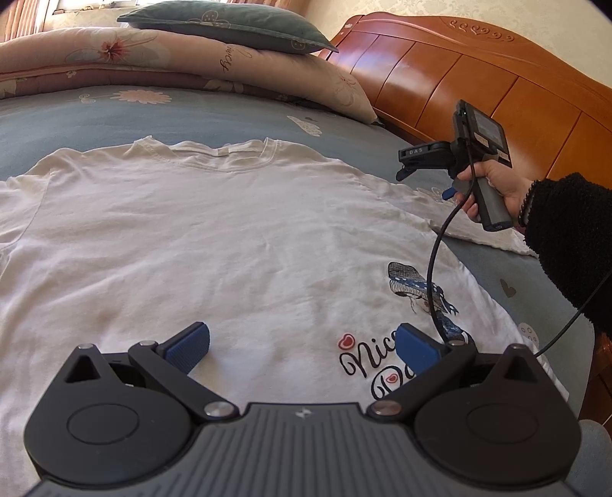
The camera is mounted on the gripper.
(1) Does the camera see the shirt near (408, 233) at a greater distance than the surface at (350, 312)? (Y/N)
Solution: Y.
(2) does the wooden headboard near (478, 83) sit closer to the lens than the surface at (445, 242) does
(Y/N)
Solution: N.
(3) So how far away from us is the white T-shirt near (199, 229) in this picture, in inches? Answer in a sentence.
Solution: The range from the camera to the white T-shirt near (199, 229) is 8.8 inches.
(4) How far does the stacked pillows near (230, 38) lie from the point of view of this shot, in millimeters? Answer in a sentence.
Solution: From the viewpoint of this photo, the stacked pillows near (230, 38) is 667 millimeters away.
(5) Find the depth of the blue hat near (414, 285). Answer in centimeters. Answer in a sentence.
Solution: From the viewpoint of this photo, the blue hat near (414, 285) is 25.3 centimeters away.
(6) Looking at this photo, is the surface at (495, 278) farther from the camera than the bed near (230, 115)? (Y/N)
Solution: N.
